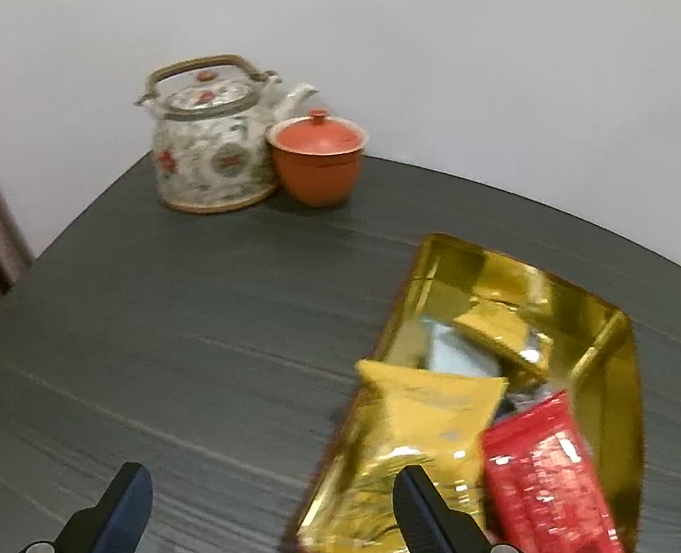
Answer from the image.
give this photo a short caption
a teapot, a small lidded pot and a shiny tray of packets sit on a dark table.

camera to the flowered teapot at (213, 138) distance pls
Reply in plain English.
About 354 mm from the camera.

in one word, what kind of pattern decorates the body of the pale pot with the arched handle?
floral

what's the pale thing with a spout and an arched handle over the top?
a decorated teapot

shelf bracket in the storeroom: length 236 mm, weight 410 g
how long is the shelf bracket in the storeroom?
the shelf bracket is 236 mm long.

